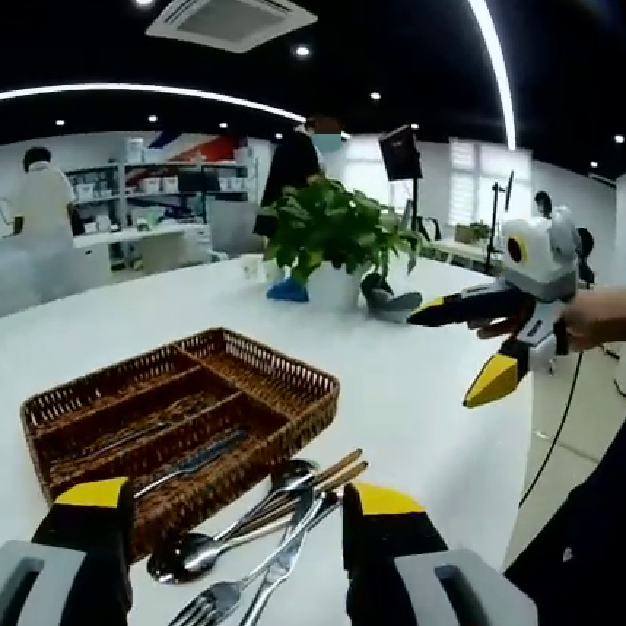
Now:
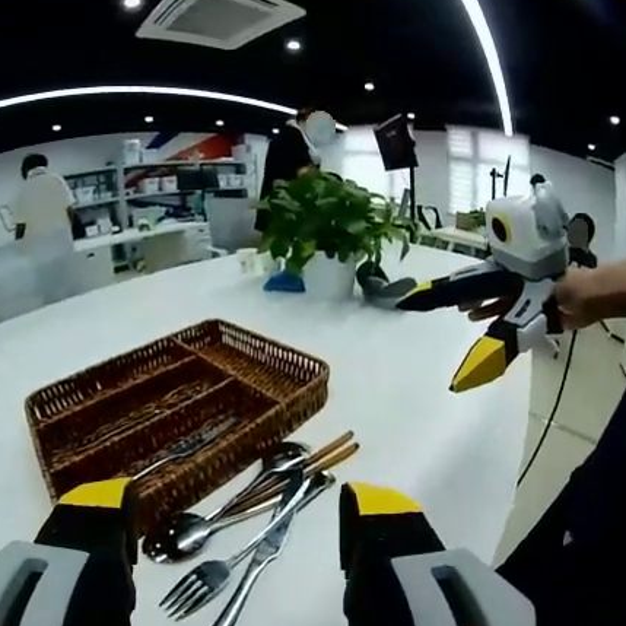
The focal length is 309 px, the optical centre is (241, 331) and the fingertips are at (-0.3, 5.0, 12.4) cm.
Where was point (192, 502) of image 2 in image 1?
[199, 520]
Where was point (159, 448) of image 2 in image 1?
[164, 463]
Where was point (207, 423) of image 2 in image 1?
[214, 438]
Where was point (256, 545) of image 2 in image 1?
[267, 565]
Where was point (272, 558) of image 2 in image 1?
[283, 578]
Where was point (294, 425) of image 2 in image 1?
[302, 442]
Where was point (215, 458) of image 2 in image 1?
[225, 478]
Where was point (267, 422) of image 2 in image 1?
[278, 440]
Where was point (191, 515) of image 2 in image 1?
[199, 535]
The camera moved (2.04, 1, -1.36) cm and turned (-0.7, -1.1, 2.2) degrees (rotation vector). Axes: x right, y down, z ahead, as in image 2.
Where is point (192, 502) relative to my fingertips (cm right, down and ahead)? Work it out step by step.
Match in image 1: (199, 520)
Lens distortion: too large to triangulate
Depth ≈ 26.6 cm
Right of the camera ≈ -4.8 cm
Down from the camera ≈ 16.7 cm
Offset = (right, down, depth) - fingertips = (-4.8, 16.7, 26.6) - (-0.3, 5.0, 12.4) = (-4.5, 11.7, 14.2) cm
Between the fingers? no
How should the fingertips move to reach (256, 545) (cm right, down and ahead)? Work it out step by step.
Match in image 1: (267, 565)
Lens distortion: too large to triangulate
Depth ≈ 22.3 cm
Right of the camera ≈ 1.3 cm
Down from the camera ≈ 18.7 cm
Offset = (right, down, depth) - fingertips = (1.3, 18.7, 22.3) - (-0.3, 5.0, 12.4) = (1.6, 13.7, 9.9) cm
Between the fingers? no
